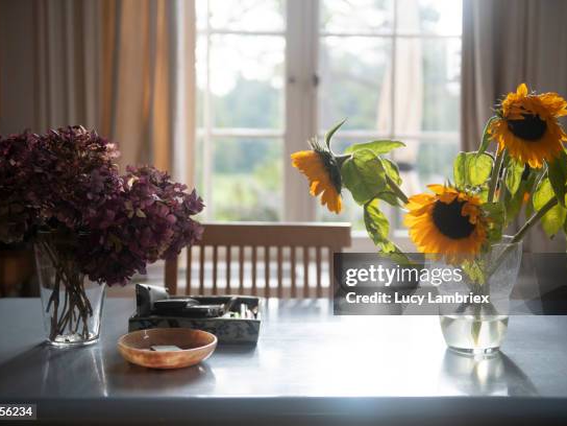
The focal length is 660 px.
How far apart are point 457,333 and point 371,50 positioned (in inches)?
83.4

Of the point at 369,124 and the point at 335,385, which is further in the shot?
the point at 369,124

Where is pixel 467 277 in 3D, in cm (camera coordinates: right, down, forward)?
(30, 11, 108)

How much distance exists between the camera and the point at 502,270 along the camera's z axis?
1081mm

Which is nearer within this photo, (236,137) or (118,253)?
(118,253)

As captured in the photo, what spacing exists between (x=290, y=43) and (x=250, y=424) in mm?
2290

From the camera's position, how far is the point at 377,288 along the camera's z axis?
85.1 inches

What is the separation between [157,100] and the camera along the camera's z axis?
2.81 meters

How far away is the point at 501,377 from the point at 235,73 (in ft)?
7.36

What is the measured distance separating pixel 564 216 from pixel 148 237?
0.73m

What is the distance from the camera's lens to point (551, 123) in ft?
3.33

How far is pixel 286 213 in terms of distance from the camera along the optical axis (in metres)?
3.05

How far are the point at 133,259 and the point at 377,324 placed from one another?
0.58m

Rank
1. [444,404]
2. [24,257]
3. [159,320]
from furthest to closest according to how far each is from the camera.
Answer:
1. [24,257]
2. [159,320]
3. [444,404]

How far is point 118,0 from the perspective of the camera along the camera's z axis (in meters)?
2.74

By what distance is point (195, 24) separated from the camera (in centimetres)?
291

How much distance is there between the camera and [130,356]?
1.08 meters

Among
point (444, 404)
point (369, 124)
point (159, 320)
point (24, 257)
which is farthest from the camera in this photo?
point (369, 124)

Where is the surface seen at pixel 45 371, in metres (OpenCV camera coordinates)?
(-0.39, 0.26, 1.08)

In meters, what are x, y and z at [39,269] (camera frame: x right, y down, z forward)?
(-0.45, 0.10, 1.20)

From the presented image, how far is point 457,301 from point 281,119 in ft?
6.72

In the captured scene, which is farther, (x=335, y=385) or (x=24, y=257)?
(x=24, y=257)

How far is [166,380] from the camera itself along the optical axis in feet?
3.41
